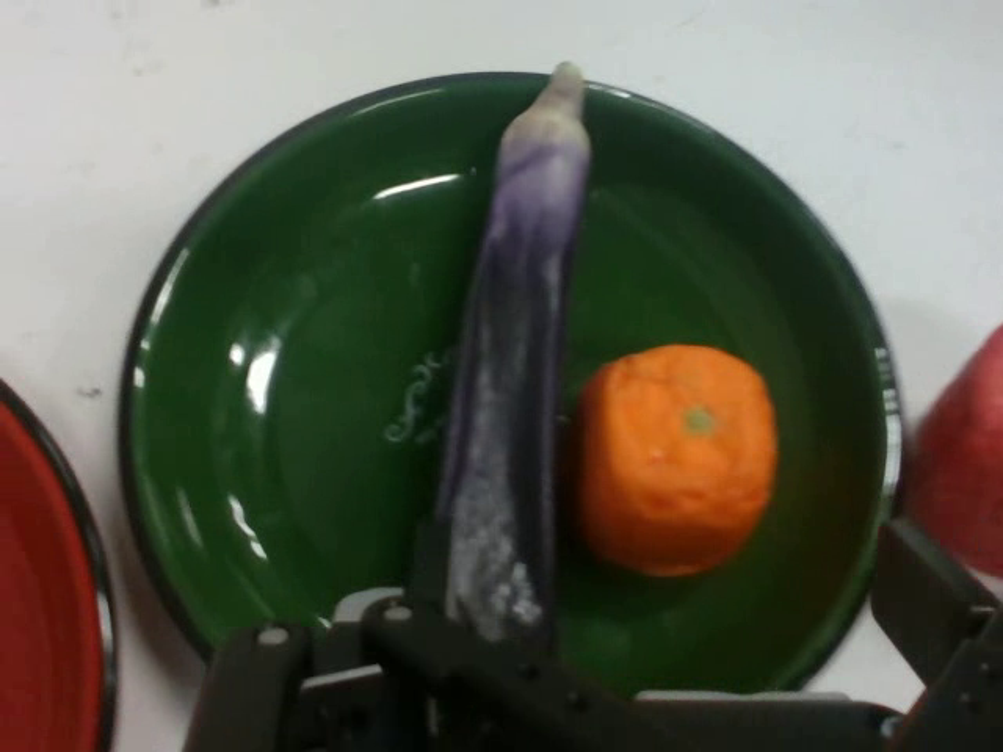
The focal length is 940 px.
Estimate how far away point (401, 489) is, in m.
0.285
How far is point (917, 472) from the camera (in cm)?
28.0
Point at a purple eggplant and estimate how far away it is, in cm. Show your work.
Pixel: (496, 486)
Edge pixels: (458, 348), (559, 356)
Apparent span = √((559 - 458)² + (356 - 348)²) = 101 px
Actual span ≈ 3.0 cm
Distance = focal length · actual span / apparent span = 940 · 3.0 / 101 = 27.9 cm
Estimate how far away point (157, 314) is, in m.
0.279
